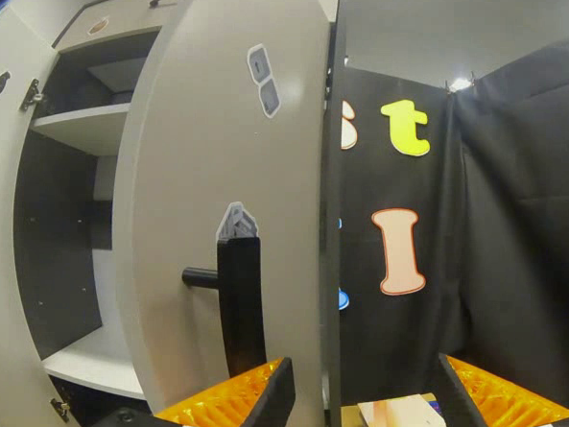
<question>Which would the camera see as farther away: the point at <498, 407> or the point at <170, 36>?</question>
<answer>Farther: the point at <170, 36></answer>
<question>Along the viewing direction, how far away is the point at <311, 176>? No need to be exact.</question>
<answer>The point at <311, 176> sits about 315 mm away.</answer>
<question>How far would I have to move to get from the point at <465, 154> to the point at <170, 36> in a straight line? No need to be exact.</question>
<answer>That's roughly 1133 mm.</answer>
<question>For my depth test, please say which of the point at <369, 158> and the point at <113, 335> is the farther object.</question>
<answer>The point at <369, 158> is further away.</answer>
